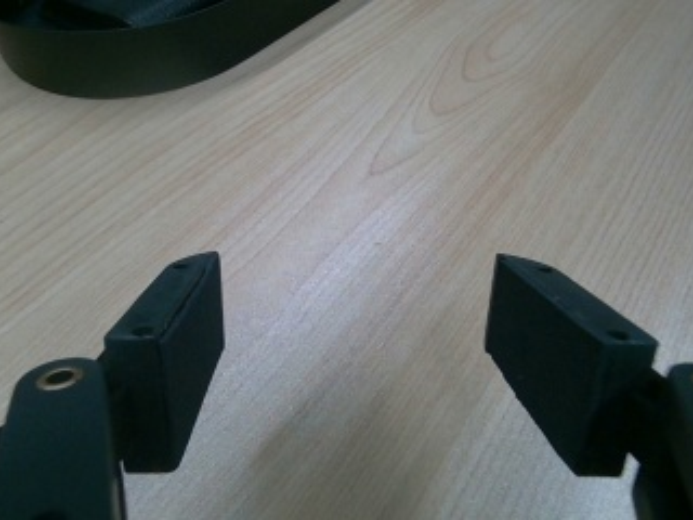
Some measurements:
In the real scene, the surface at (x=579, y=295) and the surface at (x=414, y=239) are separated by 82mm, point to point.
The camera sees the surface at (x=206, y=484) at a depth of 114mm.
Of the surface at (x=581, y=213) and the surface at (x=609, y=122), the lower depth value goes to the surface at (x=581, y=213).
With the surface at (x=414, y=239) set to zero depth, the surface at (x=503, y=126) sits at 36mm.
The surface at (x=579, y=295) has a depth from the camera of 83mm.
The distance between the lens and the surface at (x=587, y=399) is 72mm.
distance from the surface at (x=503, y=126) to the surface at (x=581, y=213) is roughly 51mm
